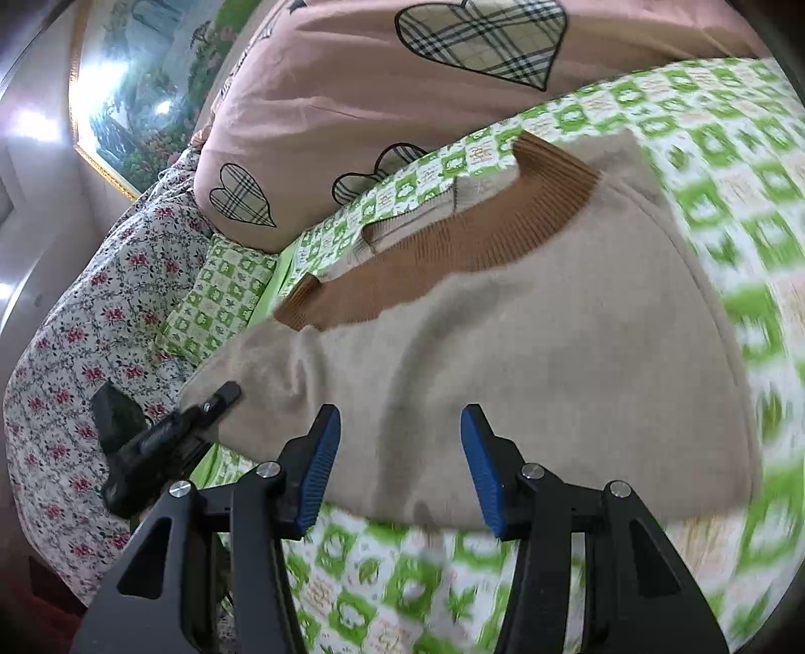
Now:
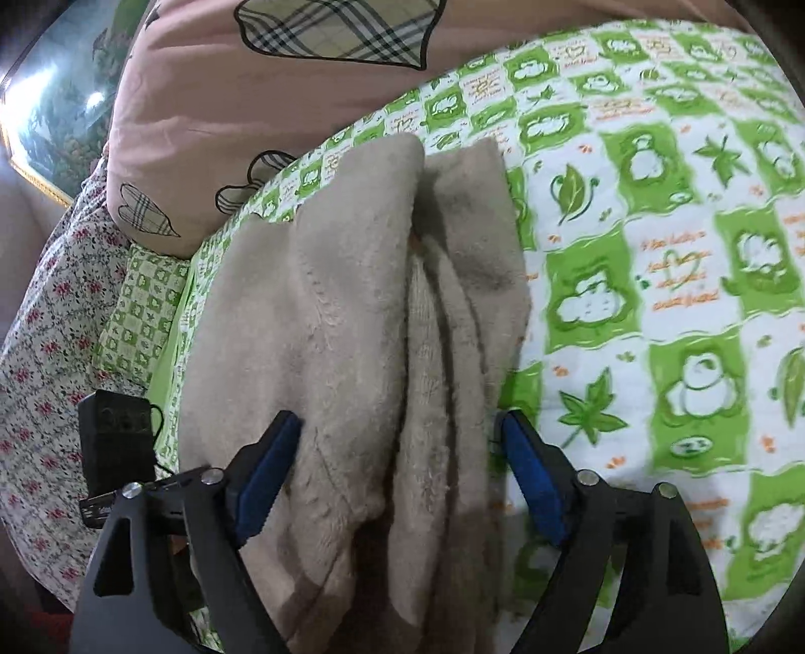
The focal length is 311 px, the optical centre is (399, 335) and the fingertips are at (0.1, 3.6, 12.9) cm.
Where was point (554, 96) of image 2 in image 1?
[651, 112]
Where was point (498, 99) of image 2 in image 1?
[612, 114]
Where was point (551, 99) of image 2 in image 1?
[650, 114]
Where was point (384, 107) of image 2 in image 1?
[517, 115]
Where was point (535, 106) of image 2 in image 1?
[642, 118]
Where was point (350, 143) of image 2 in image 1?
[492, 139]
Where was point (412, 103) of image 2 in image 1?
[543, 113]
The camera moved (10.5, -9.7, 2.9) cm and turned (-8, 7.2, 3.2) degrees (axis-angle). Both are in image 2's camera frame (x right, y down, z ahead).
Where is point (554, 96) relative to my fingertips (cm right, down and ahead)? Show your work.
Same point in image 1: (651, 112)
Lens distortion: too large to triangulate
Depth ≈ 12.4 cm
Right of the camera ≈ 9.0 cm
Down from the camera ≈ -14.0 cm
From the fingertips = (right, down, depth) - fingertips = (9.0, -14.0, 12.4) - (0.1, 3.6, 12.9) = (8.9, -17.6, -0.5) cm
Between the fingers? no
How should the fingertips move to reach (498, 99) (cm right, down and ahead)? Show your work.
Same point in image 1: (612, 114)
Lens distortion: too large to triangulate
Depth ≈ 15.2 cm
Right of the camera ≈ 6.5 cm
Down from the camera ≈ -15.4 cm
From the fingertips = (right, down, depth) - fingertips = (6.5, -15.4, 15.2) - (0.1, 3.6, 12.9) = (6.4, -19.0, 2.3) cm
Between the fingers? no
